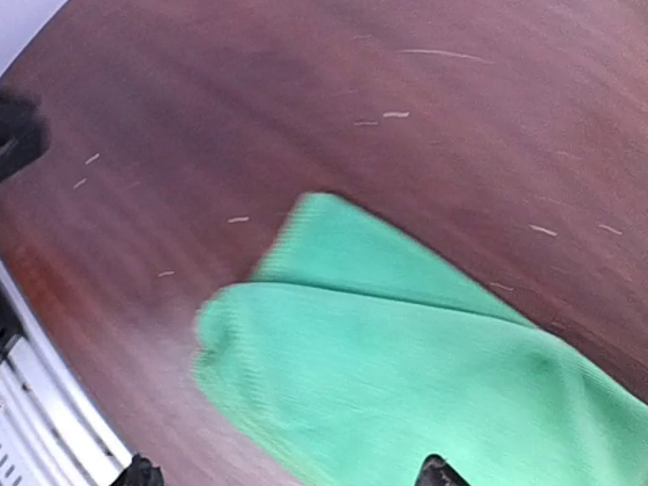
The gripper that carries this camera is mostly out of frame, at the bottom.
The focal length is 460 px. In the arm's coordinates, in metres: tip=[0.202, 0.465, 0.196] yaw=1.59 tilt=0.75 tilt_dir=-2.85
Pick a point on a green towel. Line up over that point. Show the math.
Green towel: pixel (362, 360)
Spot straight below the gripper: (361, 416)
Offset right in the image ≈ 0.002 m
Offset up in the image ≈ 0.033 m
Image right, in the arm's axes = (cos(yaw), sin(yaw)) = (cos(1.59), sin(1.59)) = (-0.019, 1.000)
Image up, in the arm's axes = (-sin(yaw), cos(yaw)) = (-1.000, -0.019)
Move = offset right × image right + offset up × image up = 0.002 × (-0.019, 1.000) + 0.033 × (-1.000, -0.019) = (-0.033, 0.001) m
New position = tip + move = (0.202, 0.465) + (-0.033, 0.001) = (0.169, 0.466) m
Length of the move = √((-0.033)² + 0.001²) = 0.033 m
Lined up before the move (within 0.02 m)? 0.033 ≥ 0.02, so no
